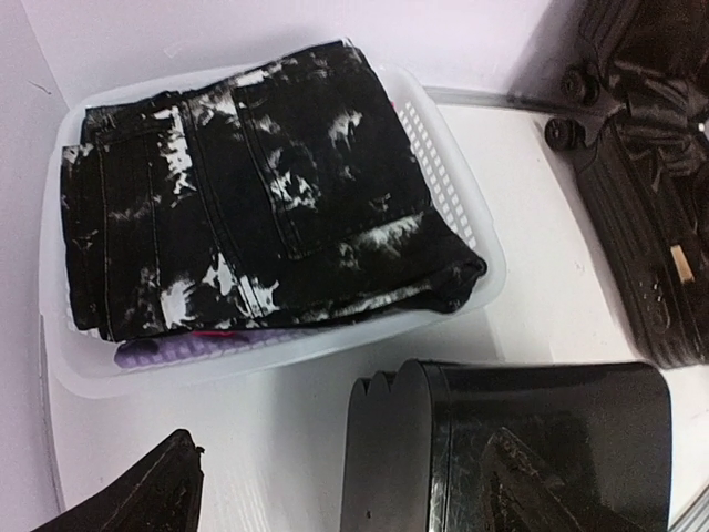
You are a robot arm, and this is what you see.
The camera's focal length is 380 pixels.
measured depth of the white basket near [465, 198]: 30.7 cm
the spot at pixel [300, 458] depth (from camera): 29.5 cm
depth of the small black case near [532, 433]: 15.2 cm
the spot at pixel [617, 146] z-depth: 38.0 cm
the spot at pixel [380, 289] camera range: 25.6 cm
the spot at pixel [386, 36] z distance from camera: 43.2 cm
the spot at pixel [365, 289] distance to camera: 25.5 cm
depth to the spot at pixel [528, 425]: 15.4 cm
